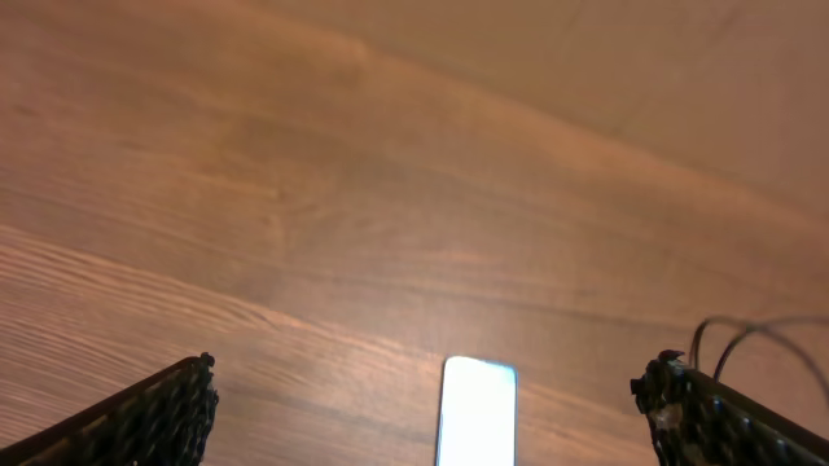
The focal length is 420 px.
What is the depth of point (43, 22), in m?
0.466
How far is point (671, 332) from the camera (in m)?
0.500
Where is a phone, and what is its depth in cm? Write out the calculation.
Position in the image: (476, 435)
Edge pixels: (440, 410), (516, 413)
Size in pixels = √((516 − 440)² + (413 − 410)²) = 76 px
Actual size ≈ 7.6 cm
Depth = focal length × actual size ÷ size in pixels = 420 × 7.6 ÷ 76 = 42.0 cm
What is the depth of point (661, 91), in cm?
53.7
